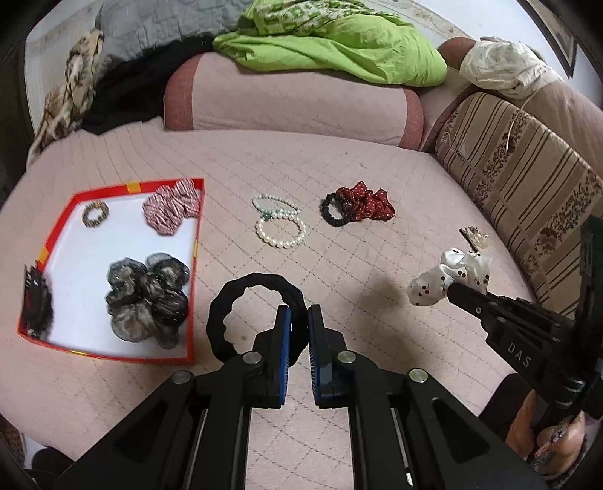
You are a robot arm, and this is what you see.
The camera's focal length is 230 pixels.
The pink bolster at (294,98) is less than 30 cm from camera, true?
a: Yes b: No
Answer: b
Estimate depth: the point at (201,225).
a: 15.5 cm b: 30.1 cm
Answer: b
Estimate the true distance between the point at (328,155) and the pink bolster at (294,98).
a: 20.2 cm b: 55.8 cm c: 92.6 cm d: 33.6 cm
Answer: a
For this image, determine the depth of the point at (339,96).
a: 30.0 cm b: 52.3 cm c: 17.2 cm d: 9.8 cm
Answer: b
Judging by depth only, is the point at (328,155) nearer to the viewer than the point at (312,432)?
a: Yes b: No
Answer: b
How far from the camera would you say the point at (131,216) is?
a: 101.0 cm b: 65.6 cm c: 27.6 cm d: 42.6 cm
Answer: c
